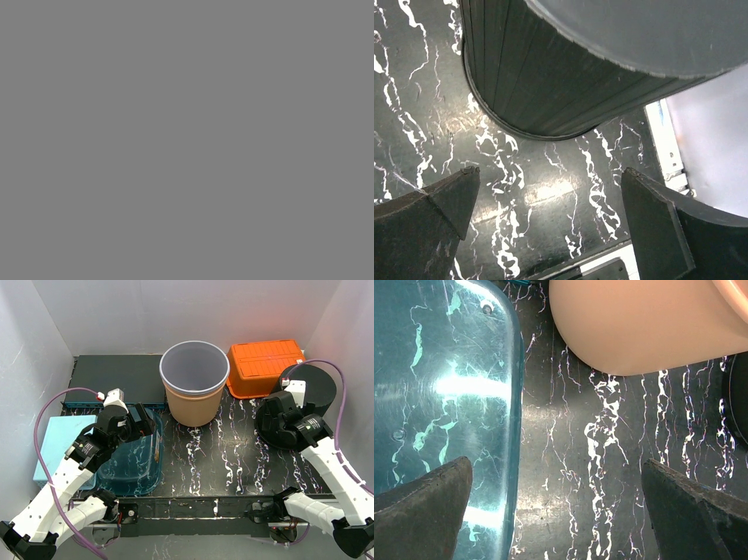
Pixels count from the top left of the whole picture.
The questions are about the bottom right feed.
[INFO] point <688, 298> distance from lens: 8.3in.
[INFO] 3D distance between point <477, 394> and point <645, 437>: 10.3in.
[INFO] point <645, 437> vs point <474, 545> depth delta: 7.6in.
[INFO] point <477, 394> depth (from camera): 13.4in.
